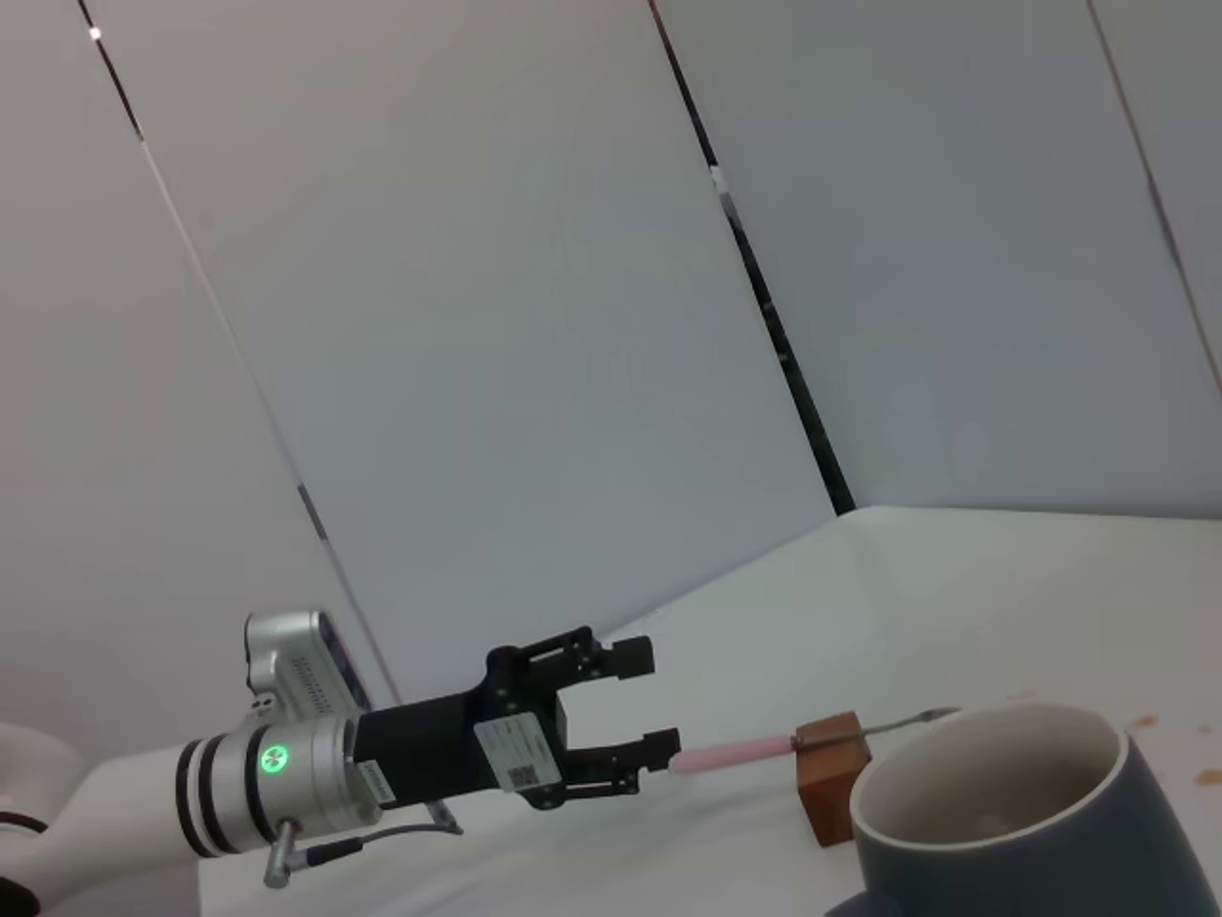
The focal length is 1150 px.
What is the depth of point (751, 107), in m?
0.89
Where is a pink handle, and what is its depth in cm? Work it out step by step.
Pixel: (722, 755)
Edges: (670, 765), (791, 745)
Apparent span = sqrt((791 - 670)^2 + (765 - 745)^2) = 123 px
True span ≈ 6.0 cm
Depth = focal length * true span / apparent span = 1150 * 6.0 / 123 = 56.1 cm
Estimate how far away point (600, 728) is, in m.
0.72
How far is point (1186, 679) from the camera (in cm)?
51.0
